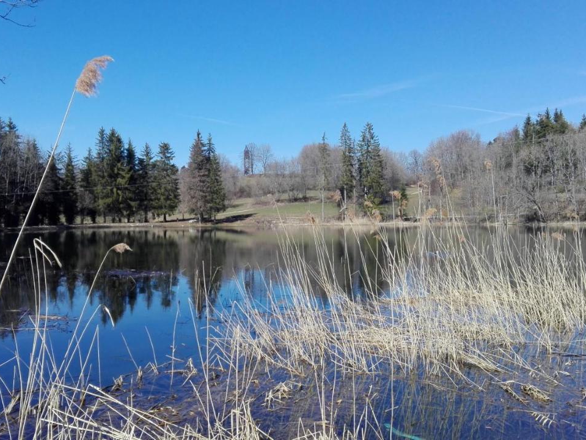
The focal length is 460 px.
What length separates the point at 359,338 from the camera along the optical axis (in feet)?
21.2

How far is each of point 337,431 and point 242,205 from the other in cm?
5648

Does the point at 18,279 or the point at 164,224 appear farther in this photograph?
the point at 164,224

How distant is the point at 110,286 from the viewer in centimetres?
1276

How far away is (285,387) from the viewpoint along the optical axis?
4988mm

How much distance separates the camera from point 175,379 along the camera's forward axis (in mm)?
5568

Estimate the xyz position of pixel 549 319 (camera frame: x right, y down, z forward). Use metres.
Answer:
(3.86, 1.51, 7.22)

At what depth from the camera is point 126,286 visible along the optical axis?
12.9 metres

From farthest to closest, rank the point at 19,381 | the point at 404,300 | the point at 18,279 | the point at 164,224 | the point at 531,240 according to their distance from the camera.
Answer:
the point at 164,224, the point at 531,240, the point at 18,279, the point at 404,300, the point at 19,381

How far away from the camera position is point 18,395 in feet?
15.6

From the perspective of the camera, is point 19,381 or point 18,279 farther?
point 18,279

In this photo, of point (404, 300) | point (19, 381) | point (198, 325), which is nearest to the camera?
point (19, 381)

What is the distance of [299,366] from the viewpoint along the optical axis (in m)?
5.83

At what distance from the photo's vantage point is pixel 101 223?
4768 centimetres

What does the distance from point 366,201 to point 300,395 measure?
3100 mm

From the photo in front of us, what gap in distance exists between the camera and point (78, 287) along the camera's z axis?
12.5 meters

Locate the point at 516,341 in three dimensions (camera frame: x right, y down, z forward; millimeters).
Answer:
(2959, 1607, 6318)

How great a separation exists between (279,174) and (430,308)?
63.2 m

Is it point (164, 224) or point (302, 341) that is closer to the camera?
point (302, 341)

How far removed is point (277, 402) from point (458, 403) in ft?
6.02

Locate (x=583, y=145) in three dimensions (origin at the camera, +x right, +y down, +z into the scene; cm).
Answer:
(2424, -624, 4012)

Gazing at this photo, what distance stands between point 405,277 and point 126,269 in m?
12.8

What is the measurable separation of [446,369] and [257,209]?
49.1 metres
